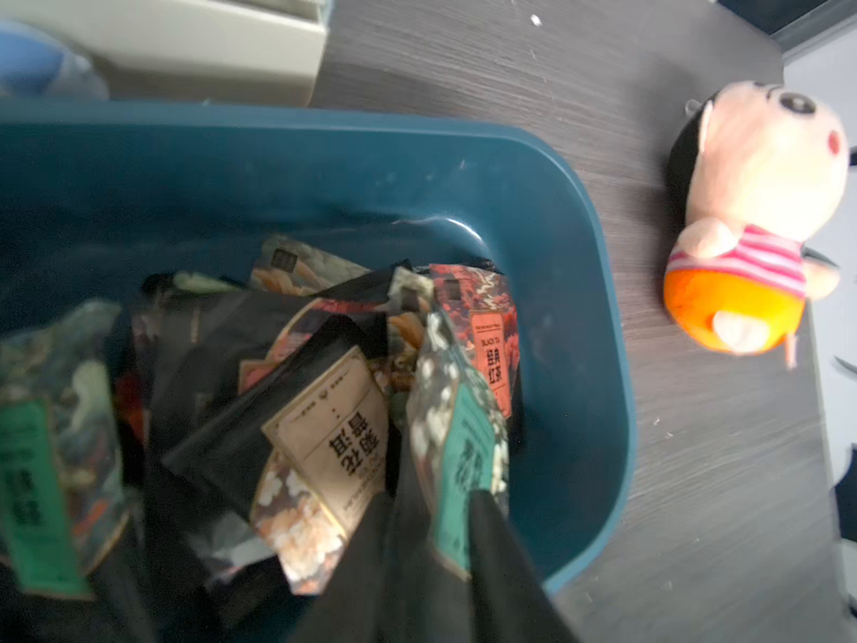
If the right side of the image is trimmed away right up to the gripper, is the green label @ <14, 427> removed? no
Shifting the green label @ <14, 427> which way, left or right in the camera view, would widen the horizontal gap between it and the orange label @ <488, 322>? left
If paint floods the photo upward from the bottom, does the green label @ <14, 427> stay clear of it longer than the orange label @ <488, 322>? no
